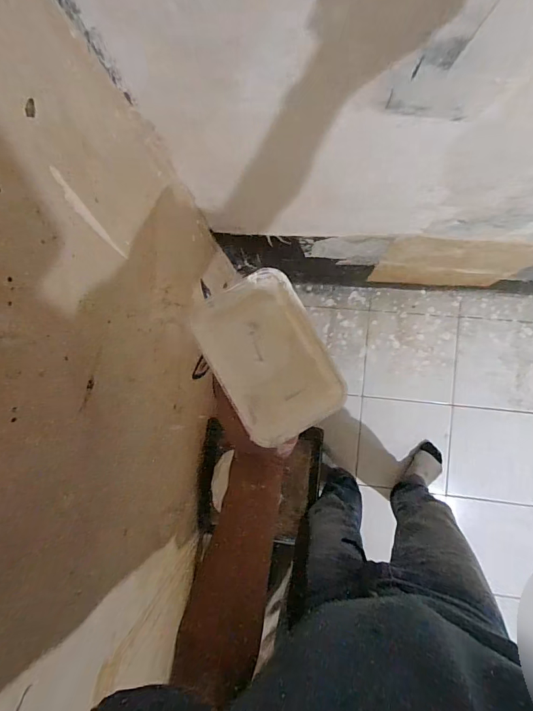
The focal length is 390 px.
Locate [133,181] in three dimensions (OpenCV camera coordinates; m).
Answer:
(-0.176, -0.230, 0.516)

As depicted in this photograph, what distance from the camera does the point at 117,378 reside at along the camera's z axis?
525 millimetres

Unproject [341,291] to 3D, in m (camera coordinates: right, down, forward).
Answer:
(0.257, -0.217, 1.327)

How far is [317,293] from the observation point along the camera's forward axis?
4.375ft

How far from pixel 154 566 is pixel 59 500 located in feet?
1.237

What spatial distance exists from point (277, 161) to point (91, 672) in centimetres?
76.2

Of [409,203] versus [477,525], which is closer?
[409,203]

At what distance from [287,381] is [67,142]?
1.083ft

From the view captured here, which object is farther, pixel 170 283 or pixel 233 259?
pixel 233 259

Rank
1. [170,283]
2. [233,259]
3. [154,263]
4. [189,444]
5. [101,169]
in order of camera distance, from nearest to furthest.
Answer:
[101,169]
[154,263]
[170,283]
[189,444]
[233,259]

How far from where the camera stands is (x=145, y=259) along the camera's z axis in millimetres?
574

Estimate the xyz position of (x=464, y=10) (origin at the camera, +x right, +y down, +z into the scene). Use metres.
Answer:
(0.168, -0.293, 0.331)

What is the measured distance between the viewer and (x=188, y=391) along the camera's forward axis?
2.586ft

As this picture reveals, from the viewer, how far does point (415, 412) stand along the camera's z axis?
132.4 cm

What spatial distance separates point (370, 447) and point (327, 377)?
941 mm

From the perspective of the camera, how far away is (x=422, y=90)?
42.6 centimetres

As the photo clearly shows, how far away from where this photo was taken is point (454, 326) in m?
1.262

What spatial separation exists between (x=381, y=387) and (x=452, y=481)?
38.3cm

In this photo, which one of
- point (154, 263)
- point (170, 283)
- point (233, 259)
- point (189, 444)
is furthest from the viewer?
point (233, 259)

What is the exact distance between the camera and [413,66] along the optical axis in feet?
1.289

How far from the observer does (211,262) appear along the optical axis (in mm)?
922

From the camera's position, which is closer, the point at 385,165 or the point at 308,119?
the point at 308,119
